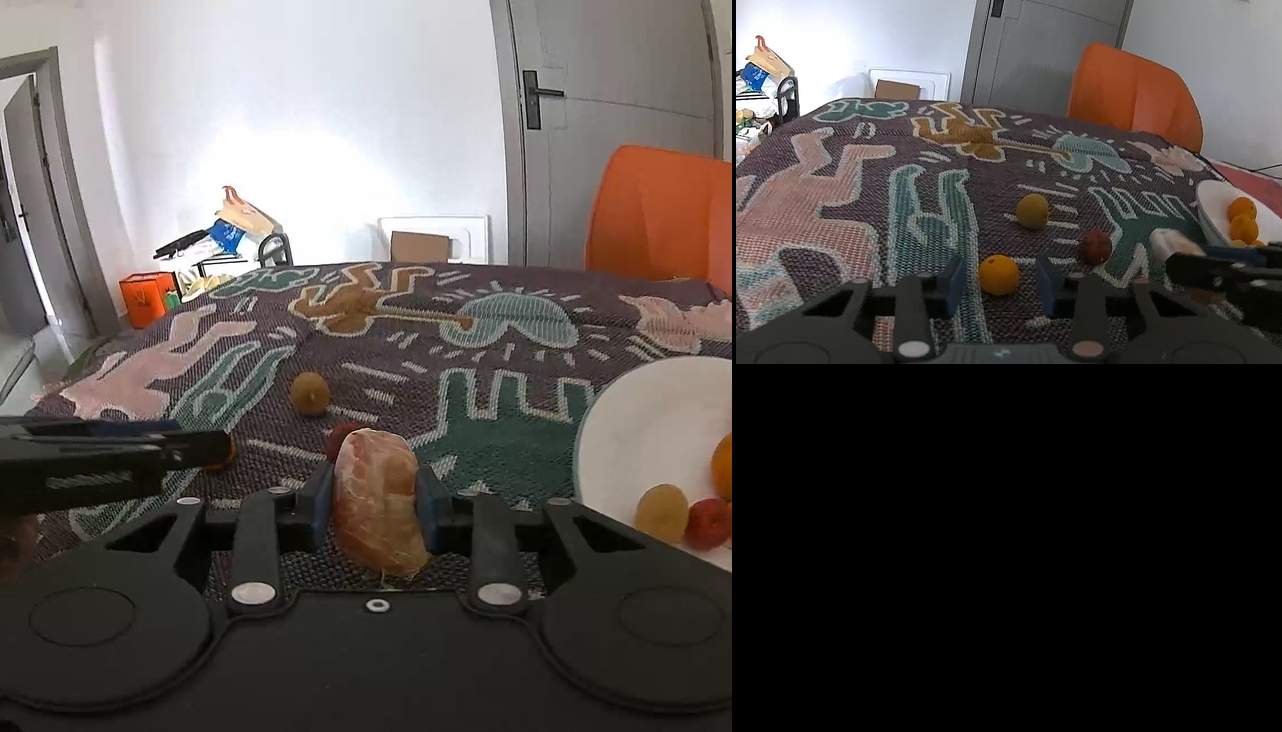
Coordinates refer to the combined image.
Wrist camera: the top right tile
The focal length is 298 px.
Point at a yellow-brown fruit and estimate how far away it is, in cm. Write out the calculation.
Position in the image: (1032, 211)
Endpoints: (1030, 229), (1034, 193)
Span in pixels = sqrt((1034 - 1030)^2 + (229 - 193)^2) = 36 px
Actual span ≈ 2.8 cm
Depth = focal length * actual span / span in pixels = 298 * 2.8 / 36 = 23.2 cm
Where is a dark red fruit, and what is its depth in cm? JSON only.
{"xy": [1095, 247], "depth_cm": 20.2}
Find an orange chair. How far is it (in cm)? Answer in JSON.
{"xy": [1133, 105], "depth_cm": 77.2}
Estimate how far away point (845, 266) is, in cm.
16.0
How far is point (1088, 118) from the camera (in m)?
0.69
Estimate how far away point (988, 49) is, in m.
1.49
